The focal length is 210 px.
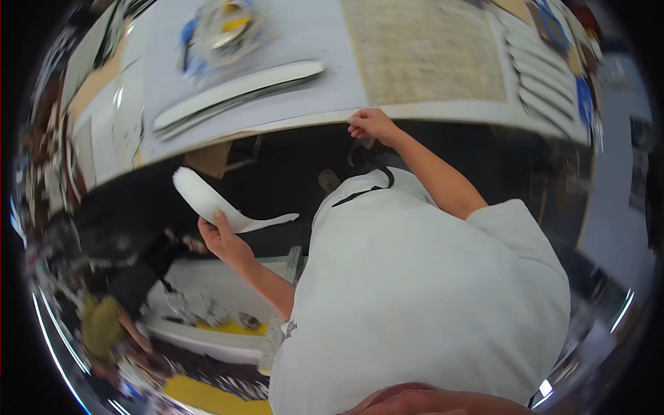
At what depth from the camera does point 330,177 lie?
1257 millimetres

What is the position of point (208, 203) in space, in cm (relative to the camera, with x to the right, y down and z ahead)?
(-23.0, 0.5, 33.1)

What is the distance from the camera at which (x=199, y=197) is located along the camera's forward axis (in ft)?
1.078

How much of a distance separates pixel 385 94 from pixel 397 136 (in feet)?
0.607

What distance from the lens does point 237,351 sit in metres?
0.591

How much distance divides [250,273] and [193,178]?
217 mm

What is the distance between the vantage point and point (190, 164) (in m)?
0.827

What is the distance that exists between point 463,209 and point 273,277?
392 millimetres

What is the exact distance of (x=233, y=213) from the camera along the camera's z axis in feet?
1.188

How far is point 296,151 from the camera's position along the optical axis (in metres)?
2.359

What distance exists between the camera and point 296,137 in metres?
2.339

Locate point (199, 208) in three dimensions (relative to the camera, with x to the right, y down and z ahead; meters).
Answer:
(-0.248, 0.015, 0.326)

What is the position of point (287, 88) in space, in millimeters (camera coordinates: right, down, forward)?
(-133, -296, 498)

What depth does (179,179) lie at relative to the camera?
0.347 m

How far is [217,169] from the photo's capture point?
32.75 inches

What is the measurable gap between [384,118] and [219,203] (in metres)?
0.390
